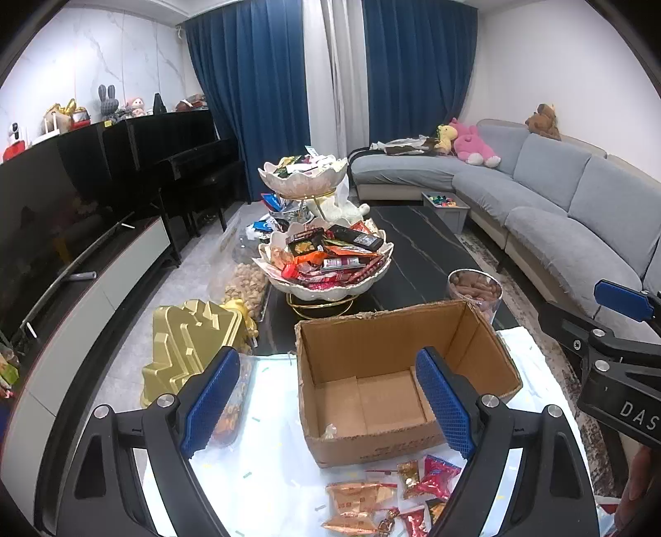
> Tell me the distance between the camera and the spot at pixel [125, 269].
102 cm
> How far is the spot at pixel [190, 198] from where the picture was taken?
171 cm
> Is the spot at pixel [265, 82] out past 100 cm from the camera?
yes
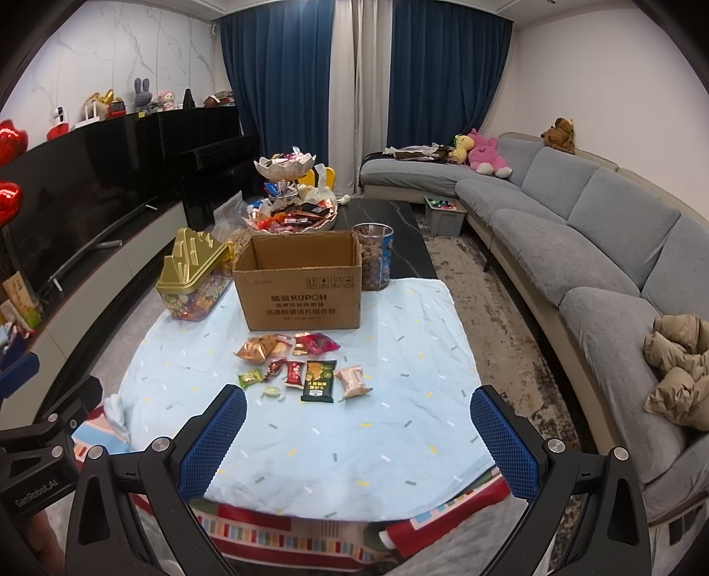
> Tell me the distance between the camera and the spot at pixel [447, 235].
186 cm
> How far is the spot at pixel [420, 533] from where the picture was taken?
25 cm
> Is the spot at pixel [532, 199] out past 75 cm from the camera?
yes
